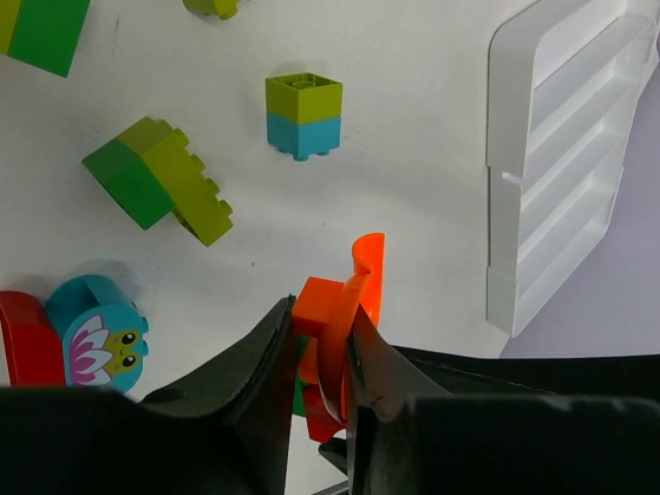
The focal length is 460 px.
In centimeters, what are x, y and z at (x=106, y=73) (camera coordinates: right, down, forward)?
(-10.1, -7.9, 21.0)

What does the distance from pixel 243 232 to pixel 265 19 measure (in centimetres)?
12.6

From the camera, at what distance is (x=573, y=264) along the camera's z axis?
69.8 centimetres

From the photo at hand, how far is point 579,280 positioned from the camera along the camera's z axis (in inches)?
29.92

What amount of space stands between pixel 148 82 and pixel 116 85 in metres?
0.01

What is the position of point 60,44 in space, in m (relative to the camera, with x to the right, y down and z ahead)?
(-0.097, -0.074, 0.168)

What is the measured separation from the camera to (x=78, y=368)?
0.23 meters

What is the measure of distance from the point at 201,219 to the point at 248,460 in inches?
7.38

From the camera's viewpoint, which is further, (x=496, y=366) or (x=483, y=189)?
(x=483, y=189)

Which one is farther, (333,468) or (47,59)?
(333,468)

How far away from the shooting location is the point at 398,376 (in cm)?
8.3

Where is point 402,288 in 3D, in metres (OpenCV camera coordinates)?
(0.073, 0.042, 0.468)

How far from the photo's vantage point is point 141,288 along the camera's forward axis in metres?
0.27

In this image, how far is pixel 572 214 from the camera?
671 millimetres

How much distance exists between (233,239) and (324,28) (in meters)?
0.14

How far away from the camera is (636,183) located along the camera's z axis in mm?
719

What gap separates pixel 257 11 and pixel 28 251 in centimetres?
16.6

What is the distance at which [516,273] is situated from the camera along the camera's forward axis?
21.66 inches

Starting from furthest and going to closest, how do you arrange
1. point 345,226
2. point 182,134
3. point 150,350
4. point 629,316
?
point 629,316
point 345,226
point 150,350
point 182,134

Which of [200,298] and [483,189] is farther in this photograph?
[483,189]

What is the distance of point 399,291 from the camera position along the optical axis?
18.39 inches

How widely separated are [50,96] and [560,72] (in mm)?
467

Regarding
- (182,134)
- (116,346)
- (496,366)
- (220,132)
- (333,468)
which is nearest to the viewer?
(496,366)
